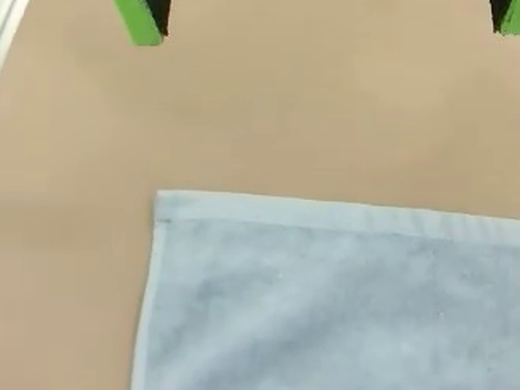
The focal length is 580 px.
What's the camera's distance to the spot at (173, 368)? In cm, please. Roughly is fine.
Approx. 31 centimetres.
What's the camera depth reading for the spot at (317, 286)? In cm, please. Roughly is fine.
Approx. 33 centimetres.
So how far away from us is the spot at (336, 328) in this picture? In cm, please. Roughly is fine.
Approx. 32 centimetres.
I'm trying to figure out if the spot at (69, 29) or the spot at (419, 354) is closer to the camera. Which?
The spot at (419, 354).
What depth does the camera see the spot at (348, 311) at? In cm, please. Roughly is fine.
Approx. 32 centimetres.
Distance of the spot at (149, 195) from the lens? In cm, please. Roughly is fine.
Approx. 35 centimetres.
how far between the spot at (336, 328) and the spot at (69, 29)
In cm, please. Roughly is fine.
Approx. 28 centimetres.
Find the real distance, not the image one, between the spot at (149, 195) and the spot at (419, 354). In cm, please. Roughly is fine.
Approx. 18 centimetres.
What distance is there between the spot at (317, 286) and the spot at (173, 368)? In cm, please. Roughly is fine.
Approx. 10 centimetres.
